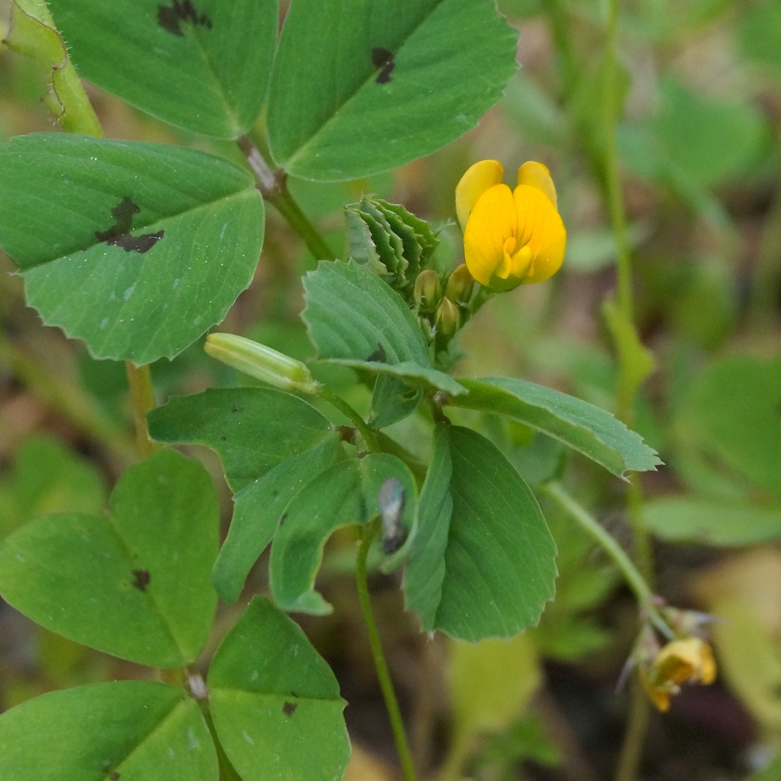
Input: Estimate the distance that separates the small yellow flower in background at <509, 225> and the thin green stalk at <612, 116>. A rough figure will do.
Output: 3 centimetres
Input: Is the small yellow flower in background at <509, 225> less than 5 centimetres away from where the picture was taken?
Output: No
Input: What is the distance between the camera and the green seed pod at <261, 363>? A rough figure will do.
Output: 7 centimetres
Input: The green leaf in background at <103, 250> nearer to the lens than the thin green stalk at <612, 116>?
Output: Yes
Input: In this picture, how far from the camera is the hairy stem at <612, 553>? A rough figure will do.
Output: 8 centimetres
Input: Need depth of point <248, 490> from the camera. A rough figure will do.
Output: 7 centimetres
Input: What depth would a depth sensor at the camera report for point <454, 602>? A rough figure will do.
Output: 7 centimetres
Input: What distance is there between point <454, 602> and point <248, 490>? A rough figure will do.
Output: 1 centimetre
